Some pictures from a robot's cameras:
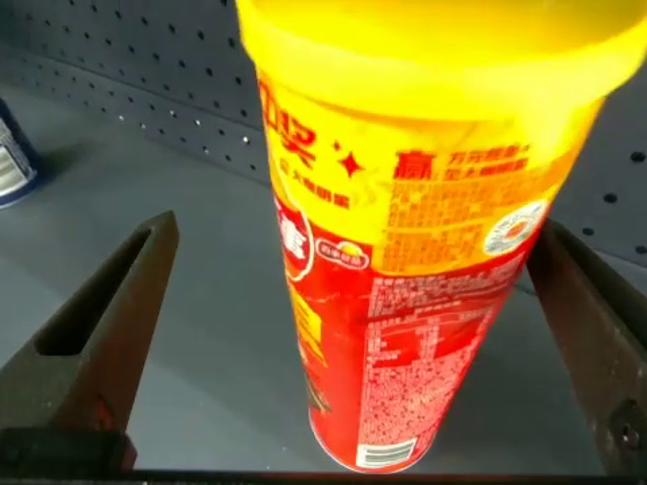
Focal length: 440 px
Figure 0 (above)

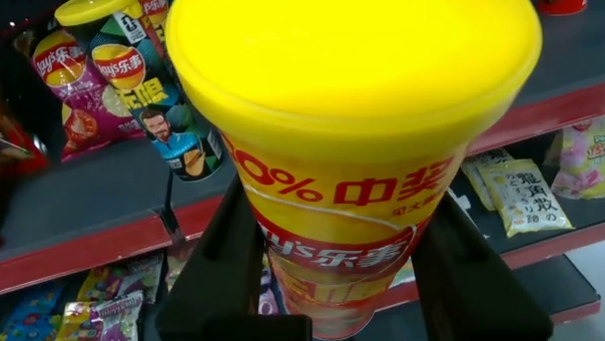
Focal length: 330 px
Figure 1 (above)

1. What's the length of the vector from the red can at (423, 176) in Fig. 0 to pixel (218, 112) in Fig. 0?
approx. 289 millimeters
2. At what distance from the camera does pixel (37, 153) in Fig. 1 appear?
approx. 512 millimeters
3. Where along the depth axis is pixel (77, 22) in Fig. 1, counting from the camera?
approx. 267 millimeters
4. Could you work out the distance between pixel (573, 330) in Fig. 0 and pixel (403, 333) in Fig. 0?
approx. 37 millimeters
